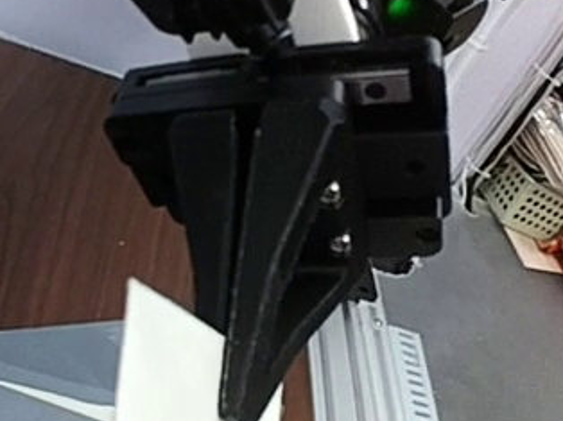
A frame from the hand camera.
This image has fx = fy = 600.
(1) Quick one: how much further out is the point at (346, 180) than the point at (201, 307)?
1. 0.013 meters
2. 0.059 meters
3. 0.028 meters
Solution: 3. 0.028 meters
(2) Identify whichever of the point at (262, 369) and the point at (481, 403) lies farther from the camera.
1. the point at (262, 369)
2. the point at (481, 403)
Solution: 2. the point at (481, 403)
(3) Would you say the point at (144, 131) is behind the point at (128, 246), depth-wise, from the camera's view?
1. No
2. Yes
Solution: 1. No
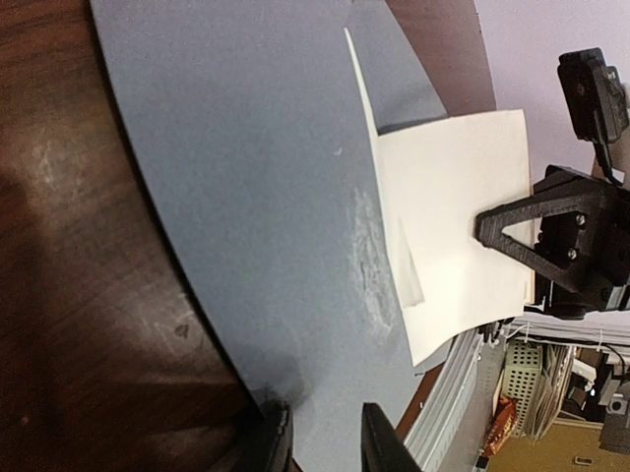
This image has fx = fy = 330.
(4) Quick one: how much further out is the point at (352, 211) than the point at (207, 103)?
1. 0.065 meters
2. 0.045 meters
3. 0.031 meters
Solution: 2. 0.045 meters
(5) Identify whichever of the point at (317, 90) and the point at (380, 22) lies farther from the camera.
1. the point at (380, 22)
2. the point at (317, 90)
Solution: 1. the point at (380, 22)
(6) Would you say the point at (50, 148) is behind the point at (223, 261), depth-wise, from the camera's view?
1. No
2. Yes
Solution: 1. No
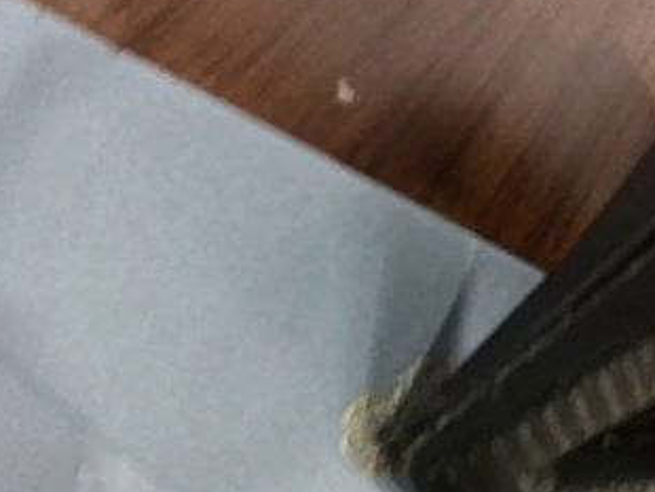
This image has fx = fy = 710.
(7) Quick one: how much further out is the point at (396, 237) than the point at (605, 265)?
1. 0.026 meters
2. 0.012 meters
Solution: 1. 0.026 meters
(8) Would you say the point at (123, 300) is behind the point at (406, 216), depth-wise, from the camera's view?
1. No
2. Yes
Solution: 1. No
